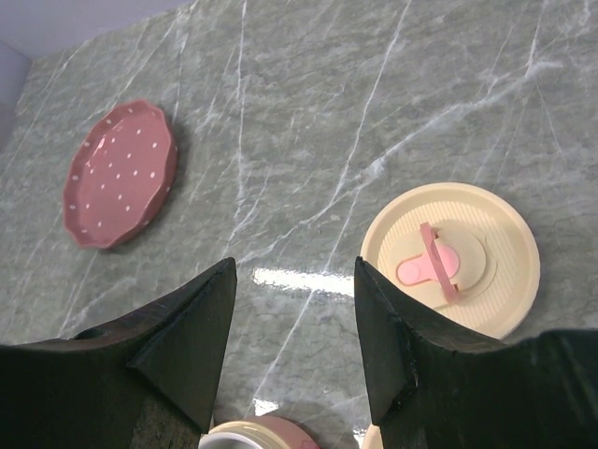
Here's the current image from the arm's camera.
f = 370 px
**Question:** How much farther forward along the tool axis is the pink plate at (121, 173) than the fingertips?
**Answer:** around 10 in

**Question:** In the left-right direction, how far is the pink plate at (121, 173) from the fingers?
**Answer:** 9 in left

